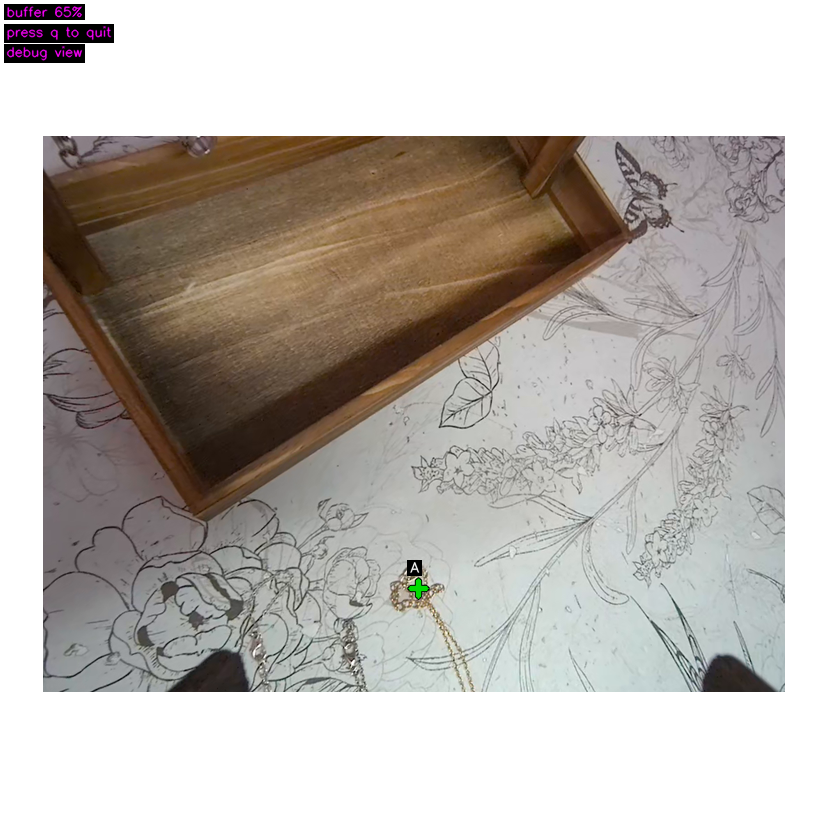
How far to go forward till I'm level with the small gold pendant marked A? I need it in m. 0.120 meters.
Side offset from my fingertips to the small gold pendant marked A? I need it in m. Probably 0.031 meters to the left.
